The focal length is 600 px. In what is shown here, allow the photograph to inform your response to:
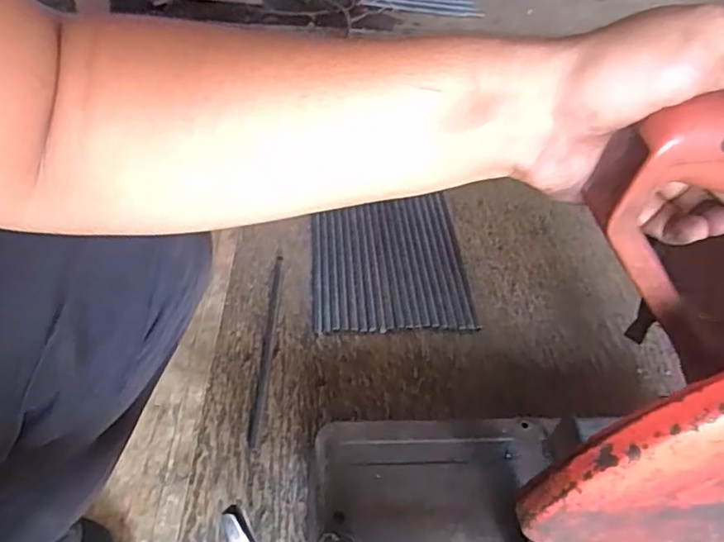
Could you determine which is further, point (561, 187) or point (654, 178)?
point (561, 187)

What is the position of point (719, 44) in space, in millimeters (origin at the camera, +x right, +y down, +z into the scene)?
(128, -81, 214)

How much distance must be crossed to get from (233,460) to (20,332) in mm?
403

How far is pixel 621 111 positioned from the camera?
0.229m

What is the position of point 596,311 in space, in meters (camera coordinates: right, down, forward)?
(0.334, 0.058, 0.855)

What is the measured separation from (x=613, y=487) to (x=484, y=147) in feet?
0.503

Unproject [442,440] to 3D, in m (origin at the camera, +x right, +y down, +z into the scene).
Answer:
(0.084, 0.177, 0.625)

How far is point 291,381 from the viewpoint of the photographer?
0.744 meters

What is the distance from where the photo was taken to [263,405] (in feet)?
2.333

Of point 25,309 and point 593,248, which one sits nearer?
point 25,309

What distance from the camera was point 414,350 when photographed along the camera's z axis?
0.785 m

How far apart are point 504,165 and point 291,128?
3.68 inches

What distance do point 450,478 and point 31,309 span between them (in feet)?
1.419

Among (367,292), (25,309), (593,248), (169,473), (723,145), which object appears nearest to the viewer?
(723,145)

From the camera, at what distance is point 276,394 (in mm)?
729

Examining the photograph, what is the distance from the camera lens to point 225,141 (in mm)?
253

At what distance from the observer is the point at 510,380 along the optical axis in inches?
30.12

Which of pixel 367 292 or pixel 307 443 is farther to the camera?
pixel 367 292

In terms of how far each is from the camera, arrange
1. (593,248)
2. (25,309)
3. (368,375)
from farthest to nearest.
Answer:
(593,248) > (368,375) > (25,309)

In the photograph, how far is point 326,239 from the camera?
0.899 metres

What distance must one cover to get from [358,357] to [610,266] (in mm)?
419

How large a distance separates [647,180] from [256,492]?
0.538m

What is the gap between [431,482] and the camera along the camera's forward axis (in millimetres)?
593
